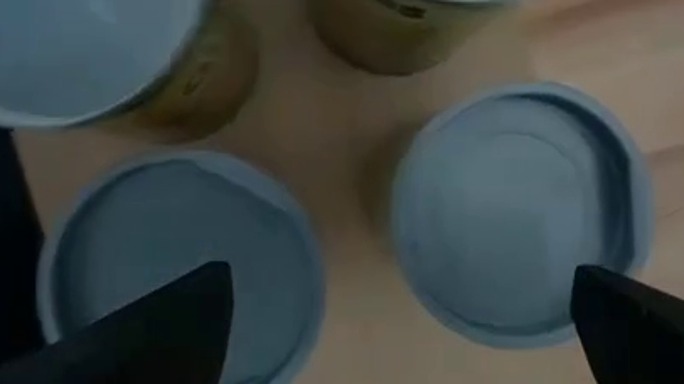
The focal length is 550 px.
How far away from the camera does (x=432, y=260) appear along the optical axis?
133 millimetres

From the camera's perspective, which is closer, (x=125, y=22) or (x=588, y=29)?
(x=125, y=22)

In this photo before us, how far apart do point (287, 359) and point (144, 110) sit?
70 millimetres

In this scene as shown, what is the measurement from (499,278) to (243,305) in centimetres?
6.6

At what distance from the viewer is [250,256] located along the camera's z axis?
13.8 cm

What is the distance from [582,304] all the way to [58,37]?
0.12m

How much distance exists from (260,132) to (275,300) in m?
0.09

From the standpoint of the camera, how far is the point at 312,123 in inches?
8.32

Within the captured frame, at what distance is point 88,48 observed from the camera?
11.1cm

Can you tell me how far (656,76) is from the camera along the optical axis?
26.5 cm

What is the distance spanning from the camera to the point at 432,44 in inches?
6.15

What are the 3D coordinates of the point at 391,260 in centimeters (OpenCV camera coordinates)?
(2.0, 2.7, 21.6)

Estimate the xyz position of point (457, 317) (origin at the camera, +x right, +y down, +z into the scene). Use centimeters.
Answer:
(2.8, 3.1, 13.2)

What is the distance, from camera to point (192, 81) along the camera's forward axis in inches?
5.26

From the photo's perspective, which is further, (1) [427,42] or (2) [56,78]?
(1) [427,42]

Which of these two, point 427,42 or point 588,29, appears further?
point 588,29

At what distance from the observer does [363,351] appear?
218 millimetres

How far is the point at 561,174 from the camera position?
0.447ft

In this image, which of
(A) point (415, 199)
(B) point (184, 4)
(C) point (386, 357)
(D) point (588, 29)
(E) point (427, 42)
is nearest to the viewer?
(B) point (184, 4)

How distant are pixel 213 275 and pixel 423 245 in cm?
5.5

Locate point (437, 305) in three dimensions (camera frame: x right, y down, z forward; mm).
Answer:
(23, 27, 130)

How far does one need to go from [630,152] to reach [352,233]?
0.11 metres

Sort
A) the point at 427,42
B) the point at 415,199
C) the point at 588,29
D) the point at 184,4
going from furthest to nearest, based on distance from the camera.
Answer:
1. the point at 588,29
2. the point at 427,42
3. the point at 415,199
4. the point at 184,4
